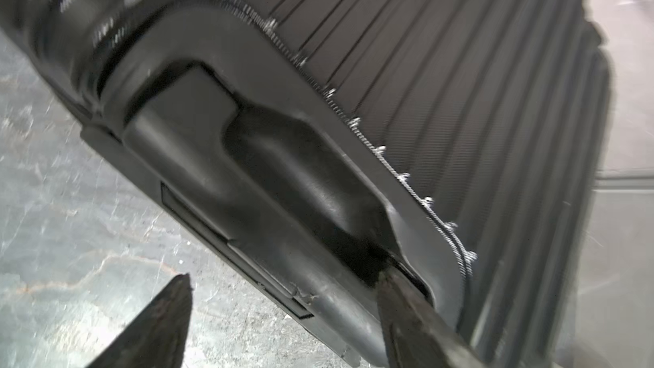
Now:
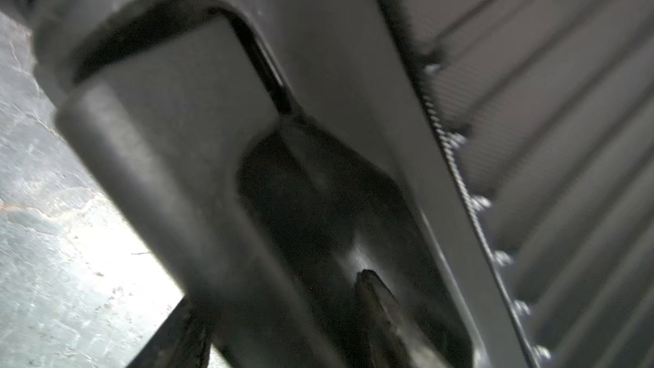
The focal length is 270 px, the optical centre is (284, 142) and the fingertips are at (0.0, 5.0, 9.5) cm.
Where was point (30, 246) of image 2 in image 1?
[56, 318]
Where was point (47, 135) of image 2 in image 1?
[55, 214]
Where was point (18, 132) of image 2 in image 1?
[29, 219]
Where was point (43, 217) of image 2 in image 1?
[64, 288]
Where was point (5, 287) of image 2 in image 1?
[40, 365]
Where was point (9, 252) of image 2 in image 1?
[38, 330]
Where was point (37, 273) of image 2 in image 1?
[67, 342]
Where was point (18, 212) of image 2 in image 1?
[41, 290]
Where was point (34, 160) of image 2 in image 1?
[47, 238]
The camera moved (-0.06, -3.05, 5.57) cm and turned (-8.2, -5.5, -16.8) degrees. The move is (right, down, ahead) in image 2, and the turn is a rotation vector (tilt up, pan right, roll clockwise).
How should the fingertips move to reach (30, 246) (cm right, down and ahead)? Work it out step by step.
In image 1: (56, 318)
Lens distortion: small
Without the rotation = (56, 318) rotated by (8.2, 5.5, 16.8) degrees = (79, 199)
Parallax in x = 79 - 30 = 49 px
Pixels from centre = 79 - 284 = -205 px
Depth = (focal length × move right - pixels from centre × move ahead) / parallax = (270 × (-0.06) - (-205) × 5.57) / 49 = (-16.2 - (-1141.85)) / 49 = 1125.65 / 49 = 23.0 cm
Right of the camera ≈ -21.8 cm
Down from the camera ≈ 8.3 cm
From the fingertips = (right, down, depth) - fingertips = (-21.8, 8.3, 23.0) - (0.0, 5.0, 9.5) = (-21.8, 3.3, 13.5) cm
Between the fingers? no
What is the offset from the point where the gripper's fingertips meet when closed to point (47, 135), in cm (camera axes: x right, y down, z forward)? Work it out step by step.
In image 1: (55, 214)
Lens distortion: small
Without the rotation = (55, 214) rotated by (8.2, 5.5, 16.8) degrees = (94, 111)
Parallax in x = 94 - 47 = 47 px
Pixels from centre = 94 - 284 = -190 px
Depth = (focal length × move right - pixels from centre × move ahead) / parallax = (270 × (-0.06) - (-190) × 5.57) / 47 = (-16.2 - (-1058.3)) / 47 = 1042.1 / 47 = 22.2 cm
Right of the camera = (x - centre x) × depth / focal length = (47 - 284) × 22.2 / 270 = -19.5 cm
Down from the camera = (y - centre y) × depth / focal length = (135 - 142) × 22.2 / 270 = -0.6 cm
From the fingertips = (right, down, depth) - fingertips = (-19.5, -0.6, 22.2) - (0.0, 5.0, 9.5) = (-19.5, -5.6, 12.7) cm
Between the fingers? no
